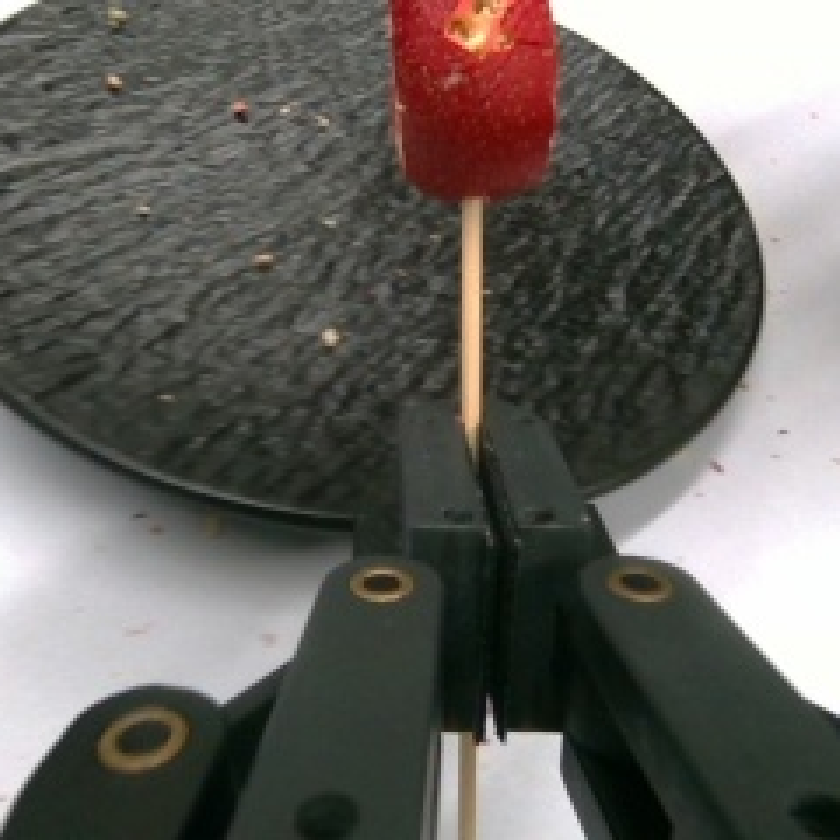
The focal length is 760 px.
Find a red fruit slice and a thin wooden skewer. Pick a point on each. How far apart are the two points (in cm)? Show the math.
Red fruit slice: at (474, 43), depth ~ 8.3 cm
Thin wooden skewer: at (474, 341), depth ~ 9.5 cm
Offset in the image plane ~ 3.2 cm
Depth offset = 9.5 - 8.3 = 1.2 cm
Total distance = sqrt(offset in the image plane**2 + depth offset**2) = sqrt(3.2**2 + 1.2**2) = 3.4 cm
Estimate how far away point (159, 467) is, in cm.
13.0
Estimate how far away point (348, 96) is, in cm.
22.7
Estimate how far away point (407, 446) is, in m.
0.09
